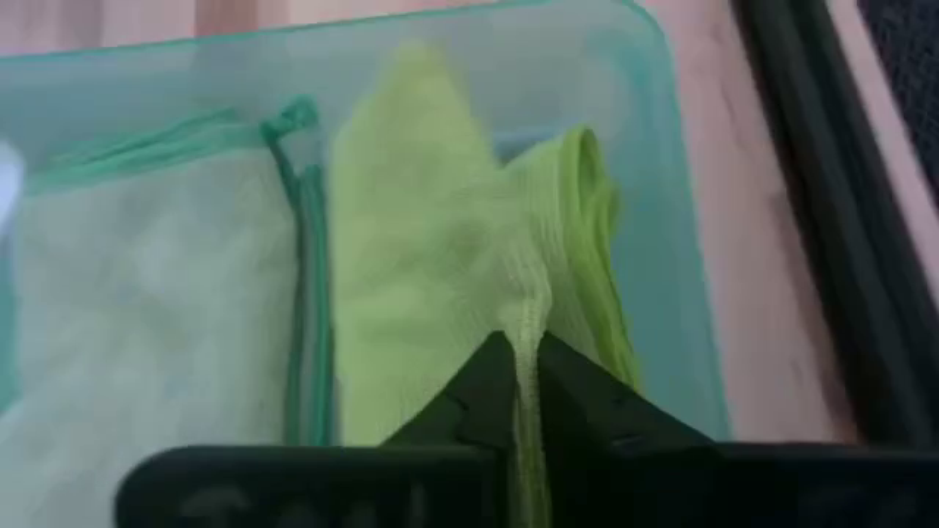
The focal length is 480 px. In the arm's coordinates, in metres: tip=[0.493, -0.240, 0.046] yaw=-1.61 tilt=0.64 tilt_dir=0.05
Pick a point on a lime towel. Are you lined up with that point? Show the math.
Lime towel: pixel (424, 279)
Going straight down, the gripper lands at: (516, 347)
Error right in the image ≈ -0.022 m
Error up in the image ≈ 0.017 m
Image right, in the arm's axes = (cos(yaw), sin(yaw)) = (cos(-1.61), sin(-1.61)) = (-0.039, -0.999)
Image up, in the arm's axes = (-sin(yaw), cos(yaw)) = (0.999, -0.039)
Move = error right · image right + error up · image up = -0.022 · (-0.039, -0.999) + 0.017 · (0.999, -0.039) = (0.018, 0.021) m
Target = tip + move = (0.493, -0.240) + (0.018, 0.021) = (0.511, -0.219) m
Length of the move = √(0.018² + 0.021²) = 0.028 m
Lined up (within 0.02 m)? 0.028 ≥ 0.02, so no
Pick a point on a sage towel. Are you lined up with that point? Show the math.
Sage towel: pixel (148, 323)
Going straight down, the gripper lands at: (516, 347)
Error right in the image ≈ -0.108 m
Error up in the image ≈ 0.010 m
Image right, in the arm's axes = (cos(yaw), sin(yaw)) = (cos(-1.61), sin(-1.61)) = (-0.039, -0.999)
Image up, in the arm's axes = (-sin(yaw), cos(yaw)) = (0.999, -0.039)
Move = error right · image right + error up · image up = -0.108 · (-0.039, -0.999) + 0.010 · (0.999, -0.039) = (0.014, 0.108) m
Target = tip + move = (0.493, -0.240) + (0.014, 0.108) = (0.507, -0.132) m
Length of the move = √(0.014² + 0.108²) = 0.109 m
Lined up (within 0.02 m)? 0.109 ≥ 0.02, so no
